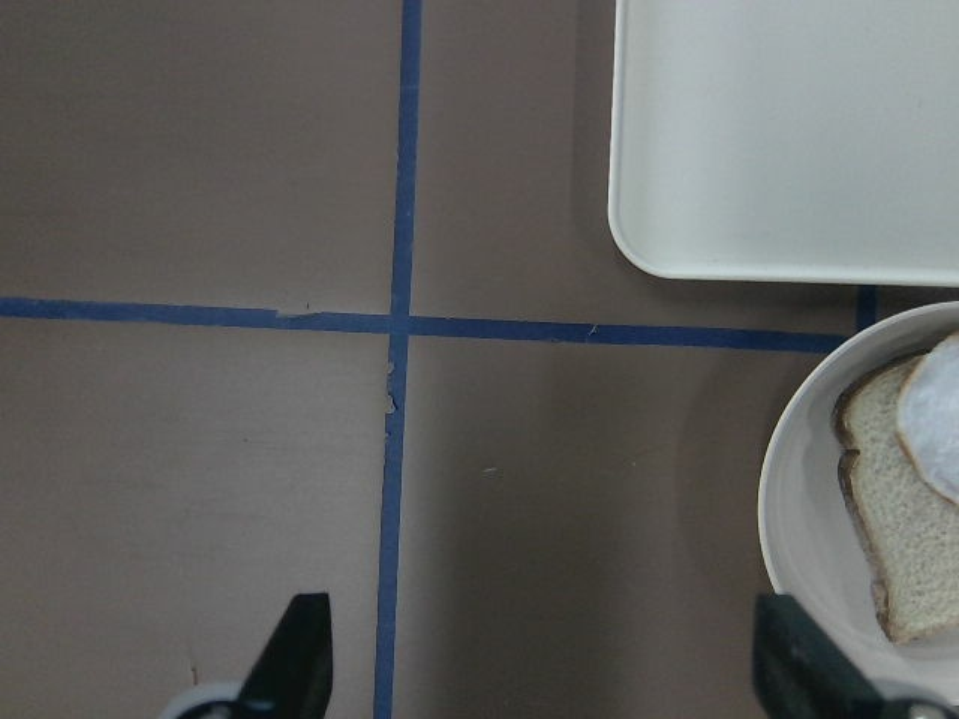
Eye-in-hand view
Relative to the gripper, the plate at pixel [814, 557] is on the right.
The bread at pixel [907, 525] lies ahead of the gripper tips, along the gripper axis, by 18.0 centimeters.
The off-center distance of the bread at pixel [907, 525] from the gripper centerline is 19.5 centimeters to the right.
